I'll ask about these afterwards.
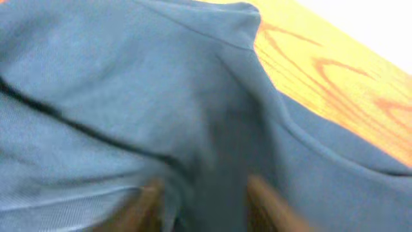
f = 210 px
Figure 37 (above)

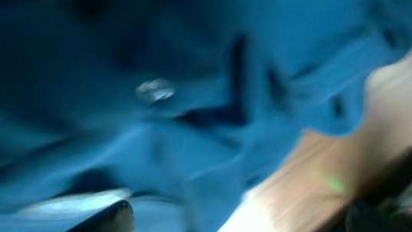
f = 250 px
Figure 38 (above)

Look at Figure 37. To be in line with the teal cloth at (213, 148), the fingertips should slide 0.007 m to the right.
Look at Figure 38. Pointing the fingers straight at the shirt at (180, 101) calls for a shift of 0.027 m to the left and 0.027 m up.
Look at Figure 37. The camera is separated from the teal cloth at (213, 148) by 0.193 m.
